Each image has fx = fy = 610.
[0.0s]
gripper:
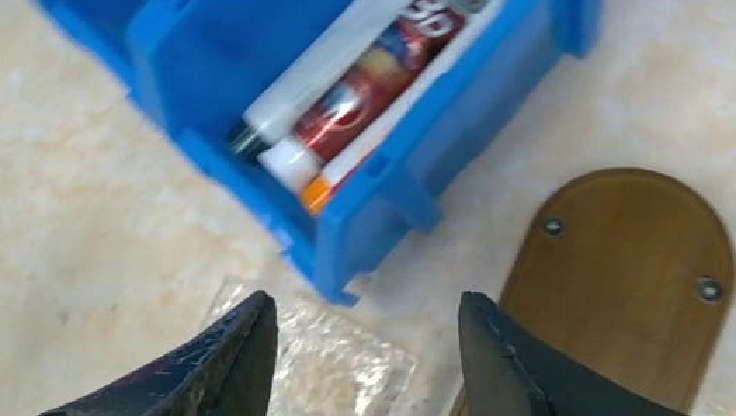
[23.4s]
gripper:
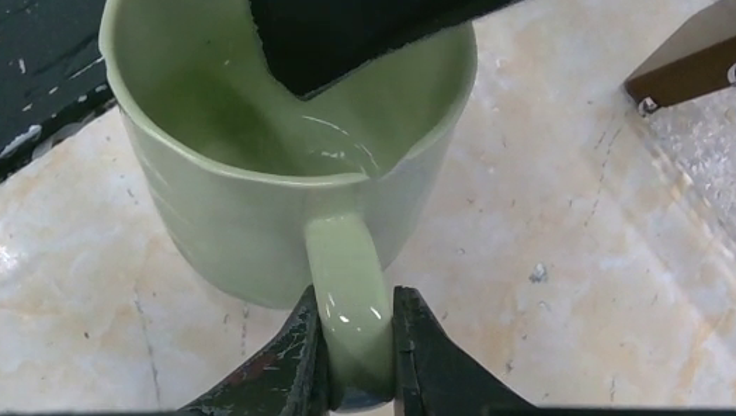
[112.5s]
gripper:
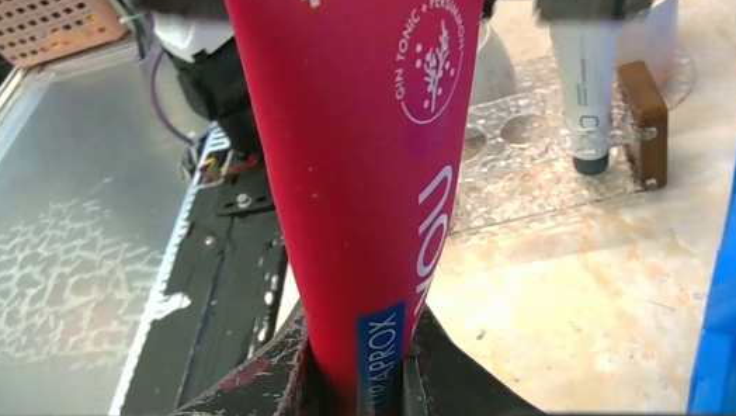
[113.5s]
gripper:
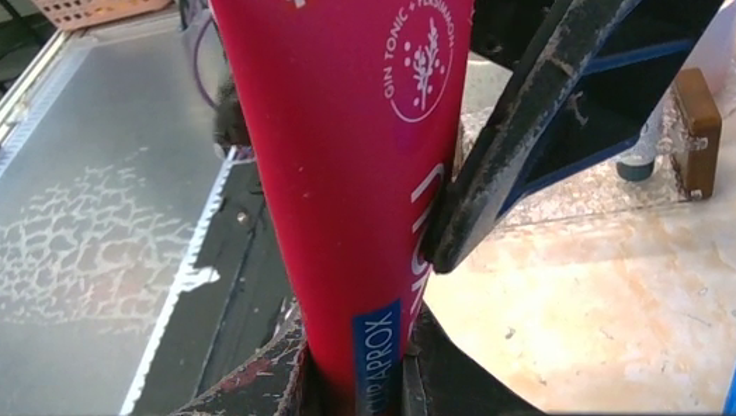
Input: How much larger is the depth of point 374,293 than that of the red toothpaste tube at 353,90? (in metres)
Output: 0.023
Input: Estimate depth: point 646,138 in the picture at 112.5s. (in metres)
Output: 0.399
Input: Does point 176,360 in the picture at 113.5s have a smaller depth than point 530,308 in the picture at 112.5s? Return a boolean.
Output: false
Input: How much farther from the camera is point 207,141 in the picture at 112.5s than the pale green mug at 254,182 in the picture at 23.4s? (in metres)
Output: 0.560
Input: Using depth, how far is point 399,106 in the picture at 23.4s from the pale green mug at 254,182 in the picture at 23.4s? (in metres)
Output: 0.079
